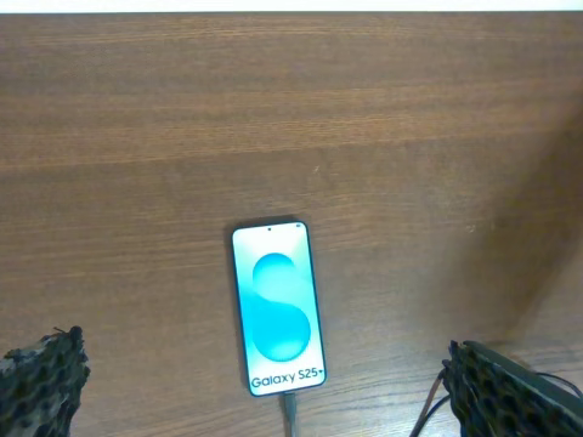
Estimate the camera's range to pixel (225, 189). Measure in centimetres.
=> Around 38.3cm.
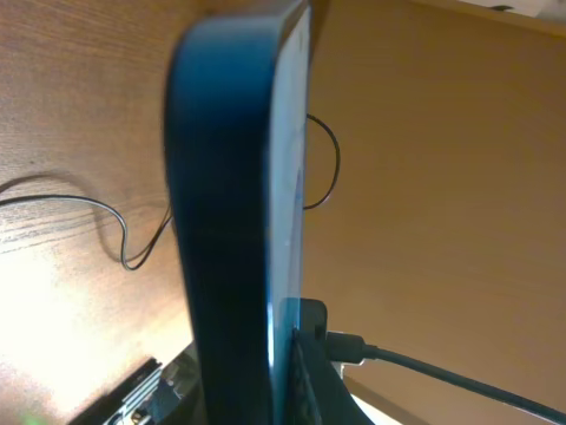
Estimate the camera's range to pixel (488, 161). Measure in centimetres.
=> Around 71.2cm.
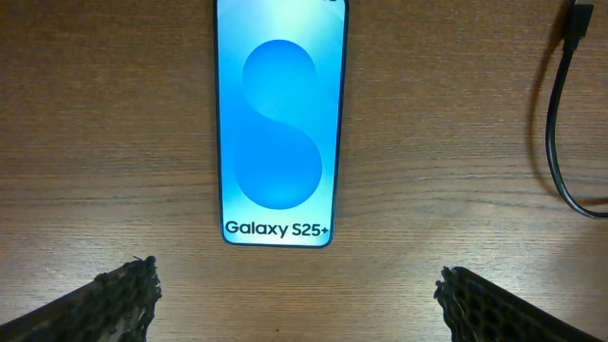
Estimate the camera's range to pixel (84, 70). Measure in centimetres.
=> Around 18.7cm.
